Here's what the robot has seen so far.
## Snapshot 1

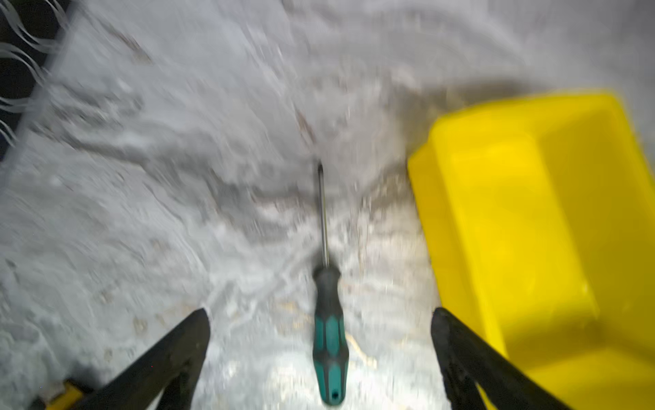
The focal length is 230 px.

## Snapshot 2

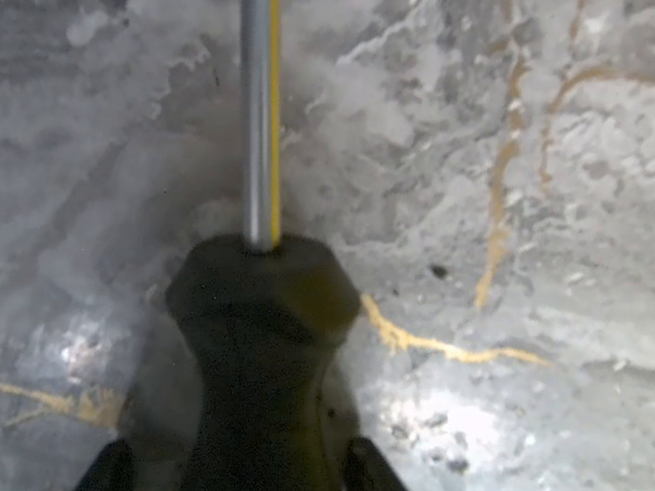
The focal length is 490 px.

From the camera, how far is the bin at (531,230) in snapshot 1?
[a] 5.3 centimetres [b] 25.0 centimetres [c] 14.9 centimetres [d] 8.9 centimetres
[b] 25.0 centimetres
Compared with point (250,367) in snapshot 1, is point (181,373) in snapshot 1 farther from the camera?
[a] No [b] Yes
[a] No
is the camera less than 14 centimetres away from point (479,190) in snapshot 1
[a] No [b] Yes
[a] No
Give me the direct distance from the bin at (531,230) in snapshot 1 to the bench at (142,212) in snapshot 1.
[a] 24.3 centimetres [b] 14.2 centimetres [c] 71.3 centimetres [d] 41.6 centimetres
[d] 41.6 centimetres
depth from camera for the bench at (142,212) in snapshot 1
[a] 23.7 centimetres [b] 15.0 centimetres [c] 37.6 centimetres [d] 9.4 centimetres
[a] 23.7 centimetres
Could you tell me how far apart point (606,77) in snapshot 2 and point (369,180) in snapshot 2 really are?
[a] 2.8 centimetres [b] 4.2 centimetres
[b] 4.2 centimetres
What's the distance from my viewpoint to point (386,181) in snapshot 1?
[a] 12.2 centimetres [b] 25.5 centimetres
[b] 25.5 centimetres
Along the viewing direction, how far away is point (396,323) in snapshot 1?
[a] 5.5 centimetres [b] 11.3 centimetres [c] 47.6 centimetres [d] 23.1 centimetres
[d] 23.1 centimetres
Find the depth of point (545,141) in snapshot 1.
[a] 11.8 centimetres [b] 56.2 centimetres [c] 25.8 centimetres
[c] 25.8 centimetres
